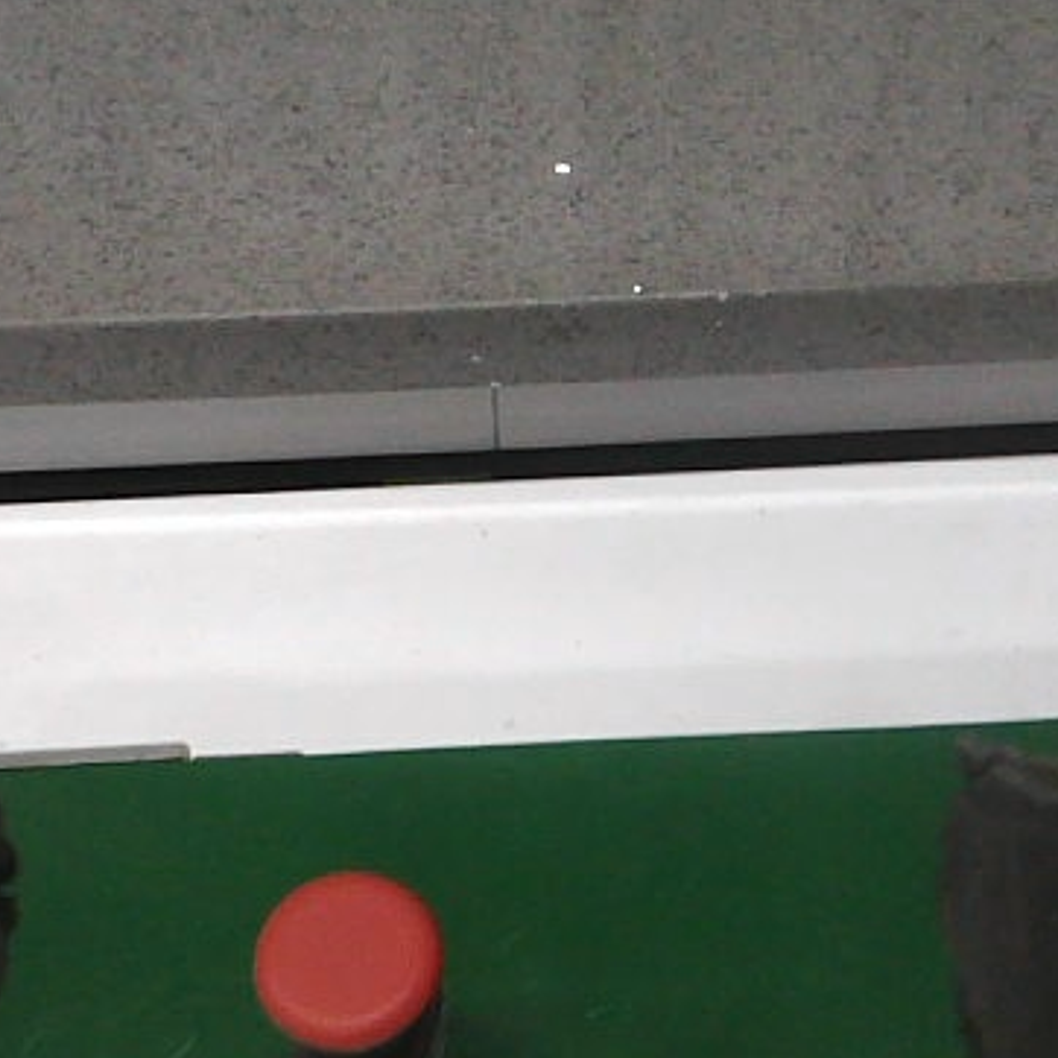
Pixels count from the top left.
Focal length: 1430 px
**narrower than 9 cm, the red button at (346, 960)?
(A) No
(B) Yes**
B

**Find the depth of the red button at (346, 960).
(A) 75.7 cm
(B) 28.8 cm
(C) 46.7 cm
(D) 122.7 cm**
B

